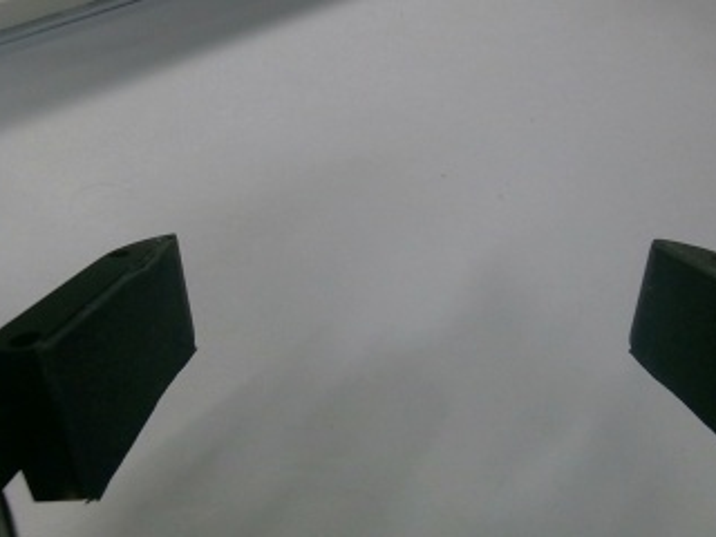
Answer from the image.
the point at (137, 506) distance from viewpoint (mm) = 106
the point at (57, 66) compared to the point at (419, 218), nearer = point at (419, 218)
closest between the point at (482, 455) and the point at (432, 267) = point at (482, 455)
the point at (712, 403) camera range (mm) = 75
